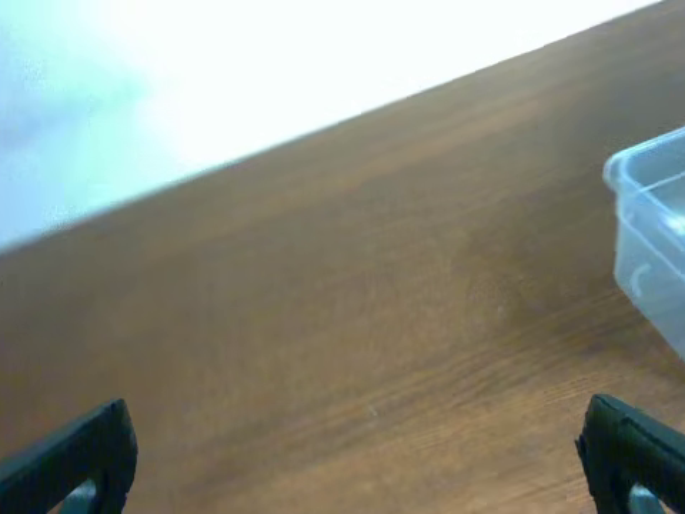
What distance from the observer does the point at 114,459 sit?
9.0 centimetres

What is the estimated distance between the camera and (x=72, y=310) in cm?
49.6

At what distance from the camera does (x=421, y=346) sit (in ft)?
1.10

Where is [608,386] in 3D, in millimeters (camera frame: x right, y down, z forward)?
(163, 79, 275)

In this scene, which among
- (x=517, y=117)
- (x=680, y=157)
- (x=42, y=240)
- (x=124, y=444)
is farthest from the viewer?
(x=42, y=240)

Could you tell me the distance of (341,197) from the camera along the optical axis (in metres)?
0.49

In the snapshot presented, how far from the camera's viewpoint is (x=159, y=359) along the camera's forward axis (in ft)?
1.34

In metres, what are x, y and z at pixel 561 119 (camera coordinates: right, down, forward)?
(0.226, -0.142, 0.468)

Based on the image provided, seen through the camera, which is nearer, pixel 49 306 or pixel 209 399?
pixel 209 399

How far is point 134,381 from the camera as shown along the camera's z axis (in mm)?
399

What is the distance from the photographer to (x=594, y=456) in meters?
0.09

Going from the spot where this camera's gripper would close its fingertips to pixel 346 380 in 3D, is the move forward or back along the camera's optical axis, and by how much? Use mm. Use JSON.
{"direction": "forward", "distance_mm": 241}

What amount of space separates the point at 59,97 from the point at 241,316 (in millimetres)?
349

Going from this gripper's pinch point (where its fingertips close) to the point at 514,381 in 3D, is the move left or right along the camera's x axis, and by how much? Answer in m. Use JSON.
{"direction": "right", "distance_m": 0.109}

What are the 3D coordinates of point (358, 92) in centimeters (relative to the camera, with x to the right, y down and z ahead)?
(2.1, -20.8, 58.4)

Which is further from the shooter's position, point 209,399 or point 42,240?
point 42,240

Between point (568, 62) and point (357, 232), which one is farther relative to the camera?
point (568, 62)

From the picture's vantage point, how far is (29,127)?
550 millimetres

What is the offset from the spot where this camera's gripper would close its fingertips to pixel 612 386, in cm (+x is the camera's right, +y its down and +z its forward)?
(16.2, 4.5, 17.9)

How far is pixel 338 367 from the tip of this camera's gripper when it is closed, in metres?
0.26

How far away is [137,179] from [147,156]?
0.04m

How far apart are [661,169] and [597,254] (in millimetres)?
86

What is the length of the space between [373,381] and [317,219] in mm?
200

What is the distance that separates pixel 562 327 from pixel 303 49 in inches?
16.48

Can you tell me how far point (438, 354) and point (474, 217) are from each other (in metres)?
0.14

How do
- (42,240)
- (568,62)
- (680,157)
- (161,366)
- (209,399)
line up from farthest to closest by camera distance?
(42,240) > (568,62) > (161,366) > (209,399) > (680,157)

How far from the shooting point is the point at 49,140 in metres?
0.56
